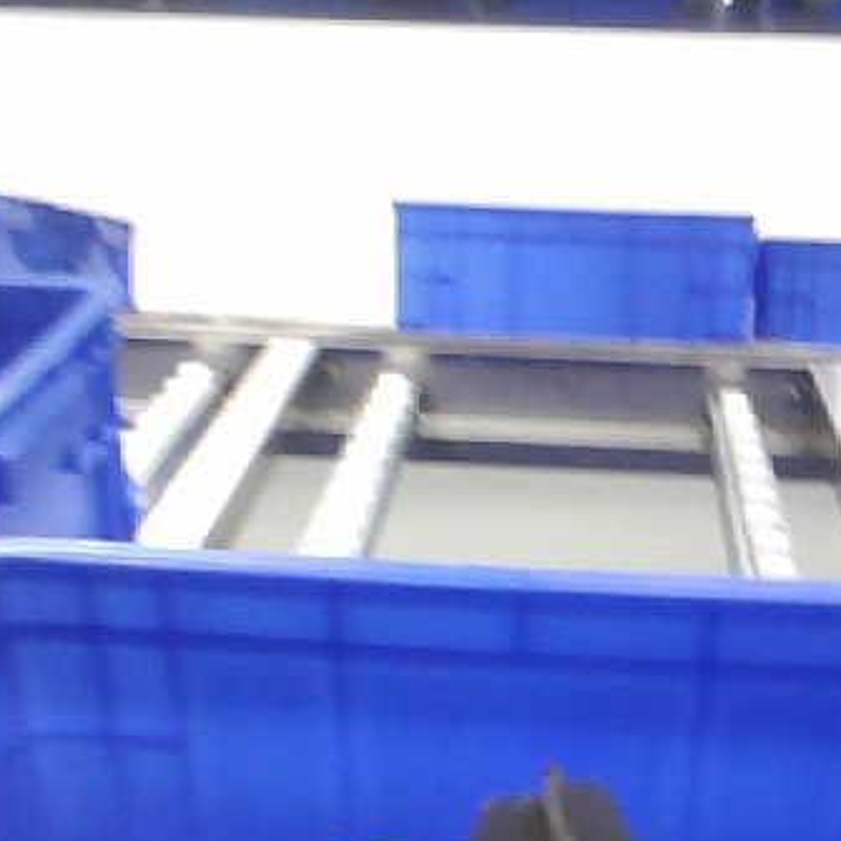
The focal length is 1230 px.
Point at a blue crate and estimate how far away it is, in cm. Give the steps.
Location: (505, 272)
Edges: (400, 266), (751, 280)
Size in the image = √((751 − 400)² + (280 − 266)²) = 351 px
True size ≈ 35.6 cm
Depth = focal length × true size ÷ size in the image = 1230 × 35.6 ÷ 351 = 124.8 cm
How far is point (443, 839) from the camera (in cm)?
48.6
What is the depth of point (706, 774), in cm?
46.2
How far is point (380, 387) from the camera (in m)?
1.003
